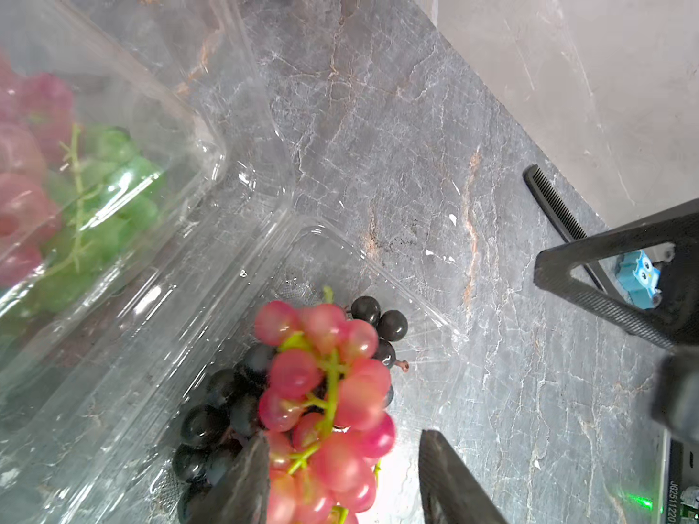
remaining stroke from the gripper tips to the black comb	29.5 centimeters
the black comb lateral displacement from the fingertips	22.4 centimeters to the right
